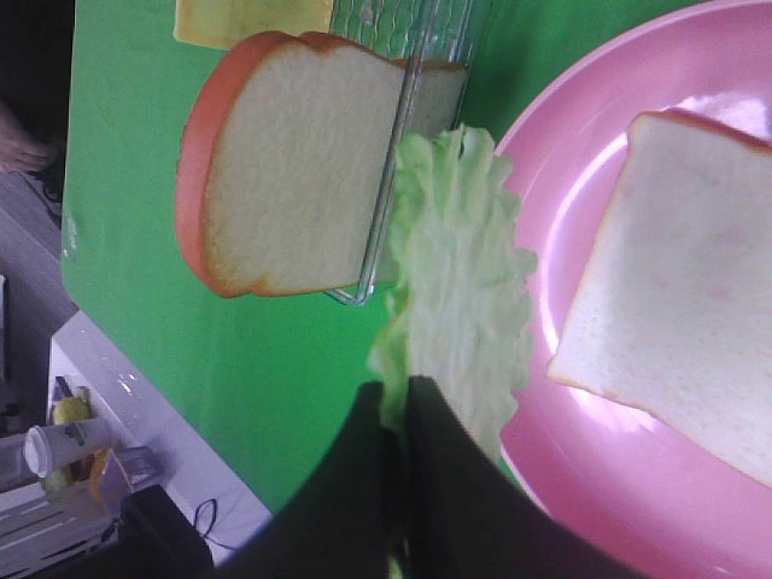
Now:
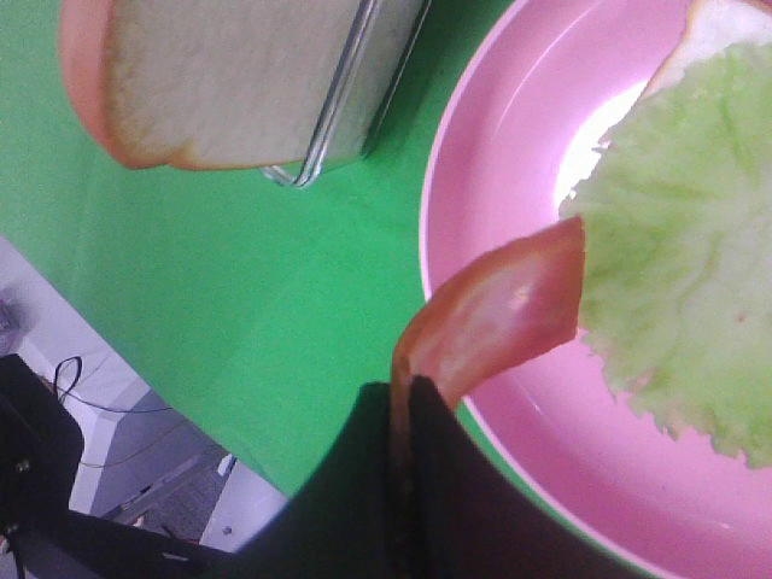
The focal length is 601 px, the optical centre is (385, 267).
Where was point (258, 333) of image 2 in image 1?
hidden
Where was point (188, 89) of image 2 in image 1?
[261, 239]
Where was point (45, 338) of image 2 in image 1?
[185, 482]
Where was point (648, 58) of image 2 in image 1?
[616, 169]
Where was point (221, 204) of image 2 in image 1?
[311, 331]
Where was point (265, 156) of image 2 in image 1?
[327, 281]
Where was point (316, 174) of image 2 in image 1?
[371, 292]
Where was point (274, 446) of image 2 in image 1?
hidden
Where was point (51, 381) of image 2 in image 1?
[191, 523]
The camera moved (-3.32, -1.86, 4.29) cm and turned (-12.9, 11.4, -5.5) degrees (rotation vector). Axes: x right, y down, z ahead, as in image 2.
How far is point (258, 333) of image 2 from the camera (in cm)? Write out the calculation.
In image 1: hidden, so can't triangulate
Estimated depth ≈ 31.5 cm
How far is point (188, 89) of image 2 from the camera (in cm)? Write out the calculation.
In image 1: (261, 239)
Lens distortion: small
Corrected for the turn = (261, 239) rotated by (12.9, -11.4, 5.5) degrees = (131, 73)
Parallax in x = 131 − 188 = -57 px
Pixels from centre = 131 − 385 = -254 px
Depth = (focal length × move right − pixels from centre × move ahead) / parallax = (601 × (-3.32) − (-254) × 4.29) / (-57) = (-1995.32 − (-1089.66)) / (-57) = -905.66 / (-57) = 15.9 cm
